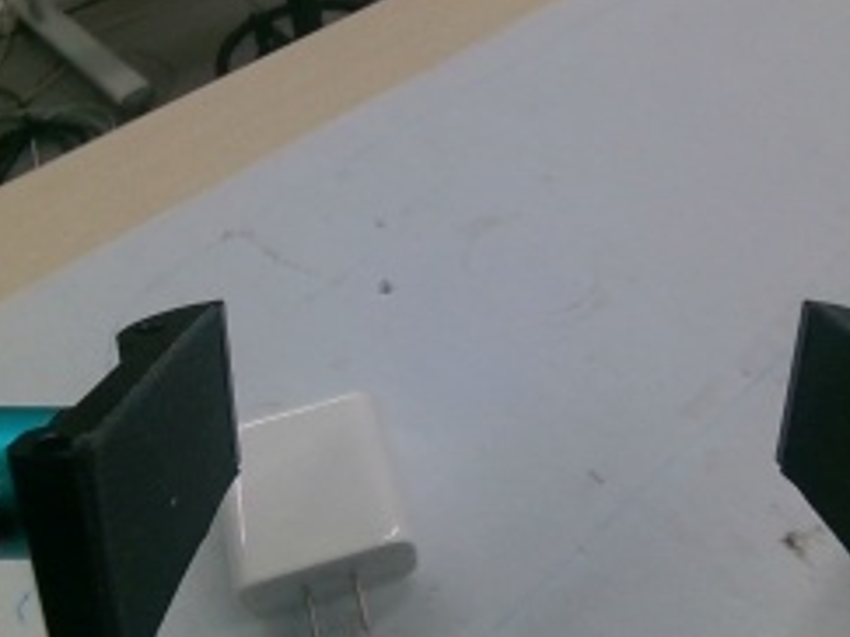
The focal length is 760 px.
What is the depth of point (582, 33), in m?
0.37
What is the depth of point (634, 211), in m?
0.29
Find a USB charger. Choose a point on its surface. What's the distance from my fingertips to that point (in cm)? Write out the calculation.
Where the fingertips would meet: at (505, 390), depth ≈ 11.4 cm
USB charger: at (323, 505), depth ≈ 19.6 cm
Ahead = object depth - fingertip depth = 19.6 - 11.4 = 8.2 cm
Right of the fingertips ≈ -4.0 cm
Down from the fingertips ≈ 3.5 cm
Total distance = √(ahead² + right² + down²) = √(8.2² + (-4.0)² + 3.5²) = 9.8 cm
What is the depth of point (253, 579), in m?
0.18
